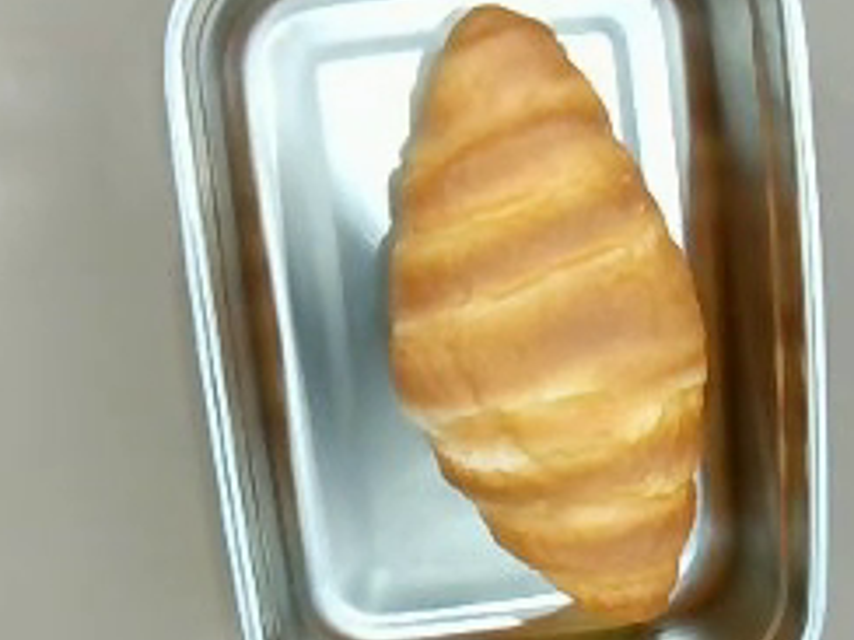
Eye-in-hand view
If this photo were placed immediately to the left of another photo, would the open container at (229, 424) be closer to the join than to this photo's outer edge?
No.
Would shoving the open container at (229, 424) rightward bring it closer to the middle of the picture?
Yes.
